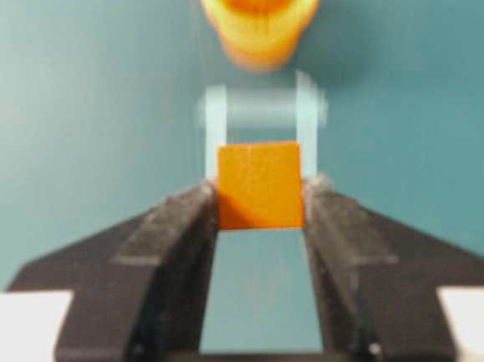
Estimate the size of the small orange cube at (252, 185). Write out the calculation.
Actual size ~ 2.4 cm
Edges: (217, 187), (301, 184)
Size in pixels = sqrt((301 - 217)**2 + (187 - 184)**2) = 84 px
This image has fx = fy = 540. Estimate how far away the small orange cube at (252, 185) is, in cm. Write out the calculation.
Distance = focal length * actual size / size in pixels = 540 * 2.4 / 84 = 15.4 cm
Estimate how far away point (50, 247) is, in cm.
29.5
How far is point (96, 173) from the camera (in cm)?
30.0
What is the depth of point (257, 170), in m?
0.154
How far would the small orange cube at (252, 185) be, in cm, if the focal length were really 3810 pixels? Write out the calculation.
Distance = focal length * actual size / size in pixels = 3810 * 2.4 / 84 = 108.9 cm
